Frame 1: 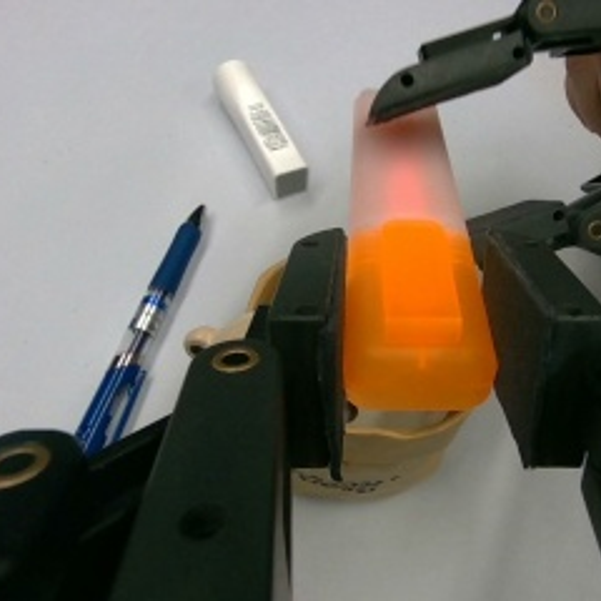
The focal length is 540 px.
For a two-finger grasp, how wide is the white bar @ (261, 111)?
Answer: 0.022 metres
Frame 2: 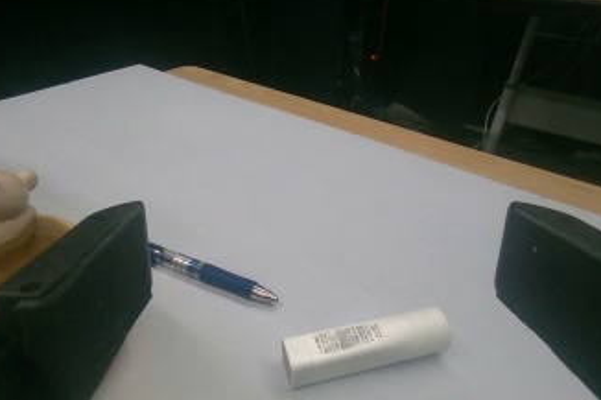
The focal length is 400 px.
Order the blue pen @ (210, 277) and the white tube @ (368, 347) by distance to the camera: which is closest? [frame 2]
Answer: The white tube
